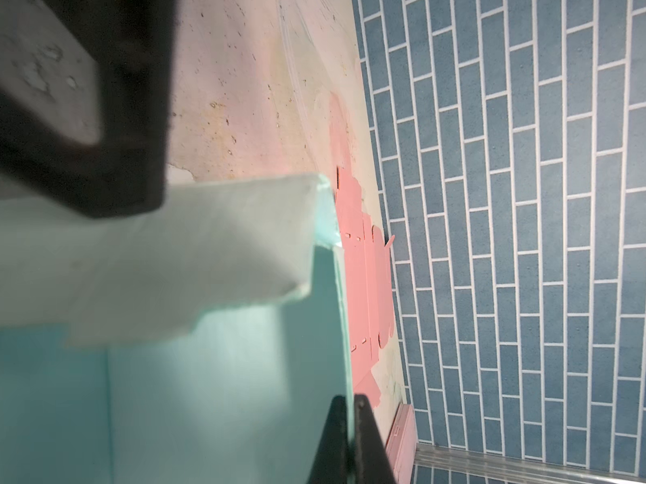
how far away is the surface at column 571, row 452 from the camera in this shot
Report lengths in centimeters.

54.5

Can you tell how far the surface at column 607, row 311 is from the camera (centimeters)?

47.0

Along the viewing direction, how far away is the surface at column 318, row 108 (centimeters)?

34.1

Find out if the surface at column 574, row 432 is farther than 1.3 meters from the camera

No

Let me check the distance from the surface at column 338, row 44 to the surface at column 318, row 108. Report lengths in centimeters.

16.6

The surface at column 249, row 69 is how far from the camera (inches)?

9.0

